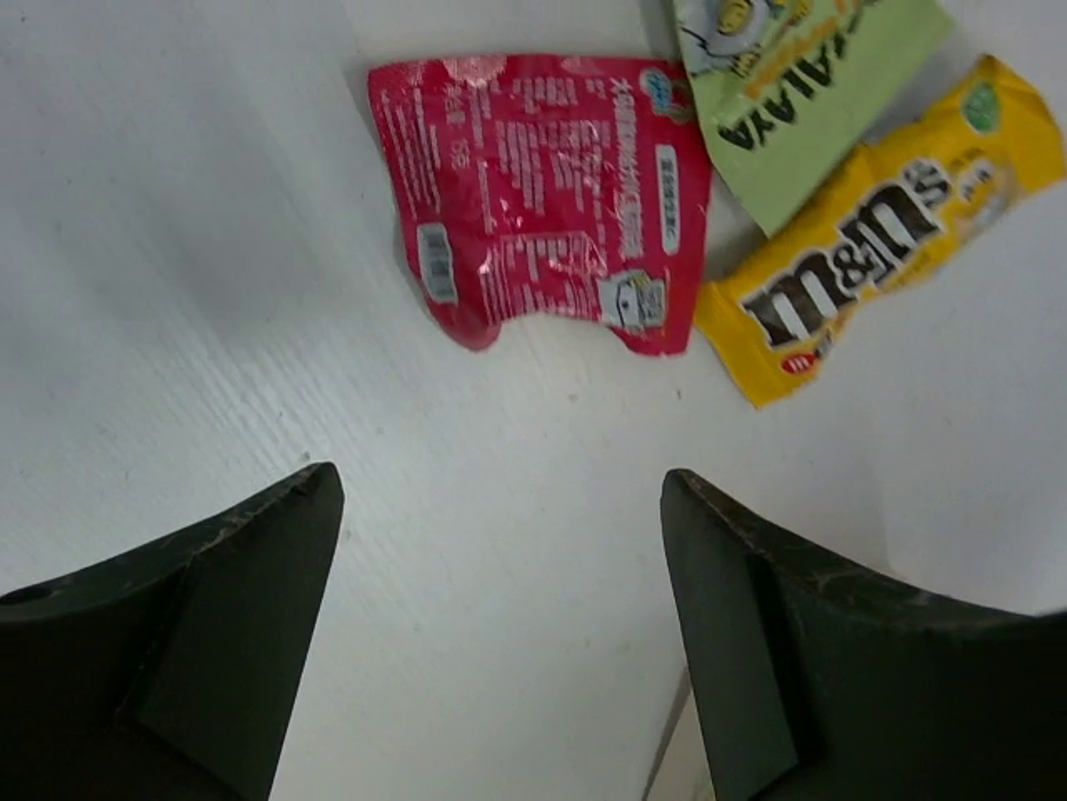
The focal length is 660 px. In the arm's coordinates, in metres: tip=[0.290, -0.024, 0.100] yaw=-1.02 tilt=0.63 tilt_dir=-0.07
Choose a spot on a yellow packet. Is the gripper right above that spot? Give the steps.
Yellow packet: at (912, 196)
Going straight down, the gripper lands at: (417, 379)
Gap right in the image ~ 0.163 m
Gap up in the image ~ 0.055 m
Image right, in the arm's axes = (cos(yaw), sin(yaw)) = (cos(-1.02), sin(-1.02)) = (0.523, -0.852)
Image up, in the arm's axes = (-sin(yaw), cos(yaw)) = (0.852, 0.523)
Move = gap right * image right + gap up * image up = 0.163 * (0.523, -0.852) + 0.055 * (0.852, 0.523) = (0.132, -0.110) m
Target = tip + move = (0.290, -0.024) + (0.132, -0.110) = (0.422, -0.134) m
Length of the move = sqrt(0.132**2 + (-0.110)**2) = 0.172 m
Lined up (within 0.02 m)? 0.172 >= 0.02, so no
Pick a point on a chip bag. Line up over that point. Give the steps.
Chip bag: at (791, 75)
Going straight down, the gripper lands at: (417, 379)
Gap right in the image ~ 0.118 m
Gap up in the image ~ 0.091 m
Image right, in the arm's axes = (cos(yaw), sin(yaw)) = (cos(-1.02), sin(-1.02)) = (0.523, -0.852)
Image up, in the arm's axes = (-sin(yaw), cos(yaw)) = (0.852, 0.523)
Move = gap right * image right + gap up * image up = 0.118 * (0.523, -0.852) + 0.091 * (0.852, 0.523) = (0.139, -0.053) m
Target = tip + move = (0.290, -0.024) + (0.139, -0.053) = (0.429, -0.077) m
Length of the move = sqrt(0.139**2 + (-0.053)**2) = 0.149 m
Already lined up (within 0.02 m)? 0.149 >= 0.02, so no
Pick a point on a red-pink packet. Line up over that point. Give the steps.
Red-pink packet: at (551, 174)
Going straight down, the gripper lands at: (417, 379)
Gap right in the image ~ 0.037 m
Gap up in the image ~ 0.063 m
Image right, in the arm's axes = (cos(yaw), sin(yaw)) = (cos(-1.02), sin(-1.02)) = (0.523, -0.852)
Image up, in the arm's axes = (-sin(yaw), cos(yaw)) = (0.852, 0.523)
Move = gap right * image right + gap up * image up = 0.037 * (0.523, -0.852) + 0.063 * (0.852, 0.523) = (0.073, 0.001) m
Target = tip + move = (0.290, -0.024) + (0.073, 0.001) = (0.363, -0.023) m
Length of the move = sqrt(0.073**2 + 0.001**2) = 0.073 m
Already lined up (within 0.02 m)? 0.073 >= 0.02, so no
